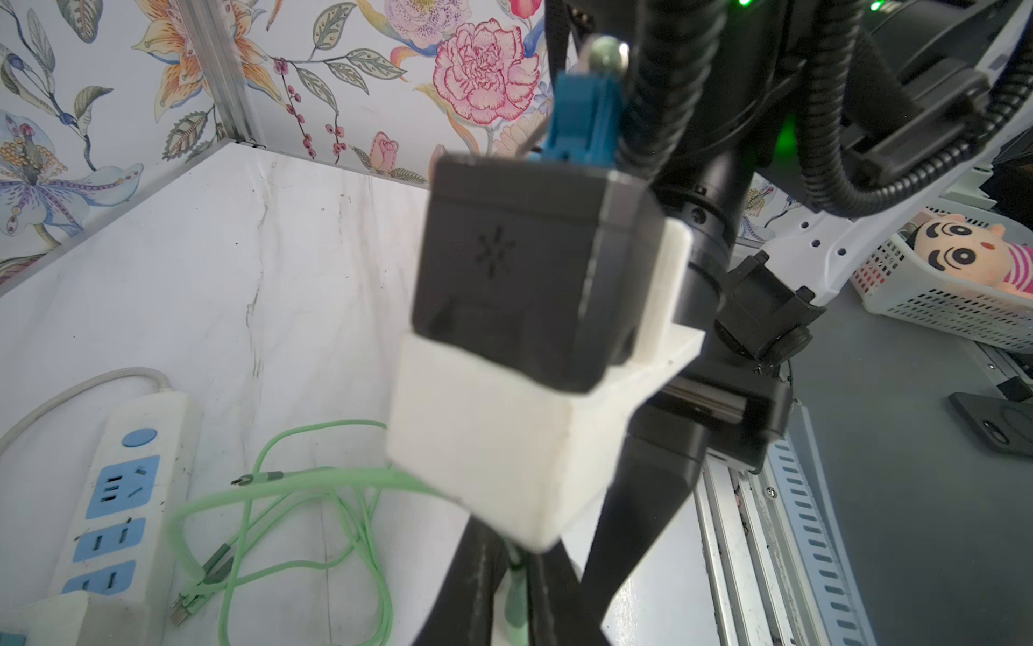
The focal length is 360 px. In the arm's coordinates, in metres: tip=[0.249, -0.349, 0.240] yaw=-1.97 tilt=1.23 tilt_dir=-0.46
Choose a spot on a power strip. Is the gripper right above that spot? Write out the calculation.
Power strip: pixel (112, 504)
Spot straight below the gripper: (461, 622)
Gap right in the image ≈ -0.242 m
Gap up in the image ≈ 0.052 m
Image right, in the arm's axes = (cos(yaw), sin(yaw)) = (cos(-1.97), sin(-1.97)) = (-0.389, -0.921)
Image up, in the arm's axes = (-sin(yaw), cos(yaw)) = (0.921, -0.389)
Move = gap right × image right + gap up × image up = -0.242 × (-0.389, -0.921) + 0.052 × (0.921, -0.389) = (0.142, 0.203) m
Goal = tip + move = (0.249, -0.349) + (0.142, 0.203) = (0.391, -0.146) m
Length of the move = √(0.142² + 0.203²) = 0.248 m
Lined up (within 0.02 m)? 0.248 ≥ 0.02, so no
